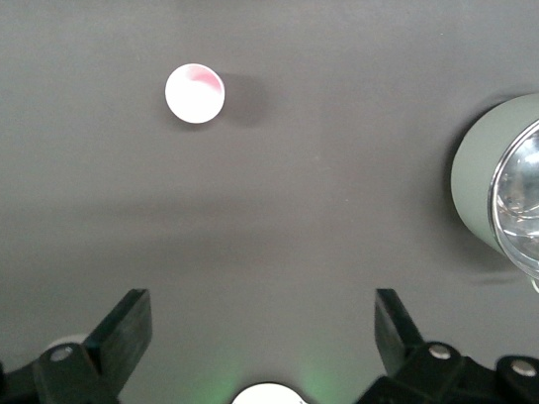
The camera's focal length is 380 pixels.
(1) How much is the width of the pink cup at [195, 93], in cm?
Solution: 7.9 centimetres
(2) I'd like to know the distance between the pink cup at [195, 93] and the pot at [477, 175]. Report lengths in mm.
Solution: 410 millimetres
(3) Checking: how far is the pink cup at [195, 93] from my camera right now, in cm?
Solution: 54.8 centimetres
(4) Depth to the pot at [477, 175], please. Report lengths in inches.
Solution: 20.6 inches
